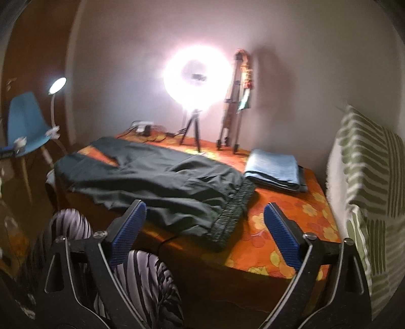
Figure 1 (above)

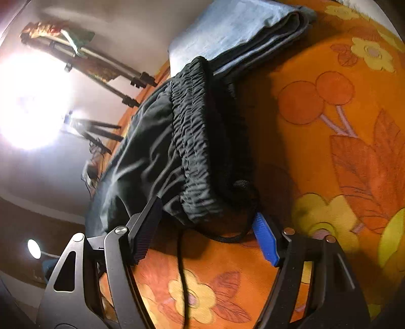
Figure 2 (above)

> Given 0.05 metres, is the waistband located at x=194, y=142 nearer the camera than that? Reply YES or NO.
NO.
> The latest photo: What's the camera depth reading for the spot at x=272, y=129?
0.122 metres.
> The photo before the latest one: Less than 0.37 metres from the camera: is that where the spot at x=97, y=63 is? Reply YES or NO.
NO.
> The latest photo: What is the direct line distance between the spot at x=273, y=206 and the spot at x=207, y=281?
0.095 metres.
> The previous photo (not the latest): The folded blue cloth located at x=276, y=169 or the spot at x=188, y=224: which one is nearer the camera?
The spot at x=188, y=224.
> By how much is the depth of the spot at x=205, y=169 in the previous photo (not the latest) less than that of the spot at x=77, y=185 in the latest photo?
0.193 metres.
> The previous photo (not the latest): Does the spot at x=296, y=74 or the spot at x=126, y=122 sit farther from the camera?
The spot at x=126, y=122.
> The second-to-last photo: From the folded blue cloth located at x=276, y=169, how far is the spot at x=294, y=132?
0.253 metres.
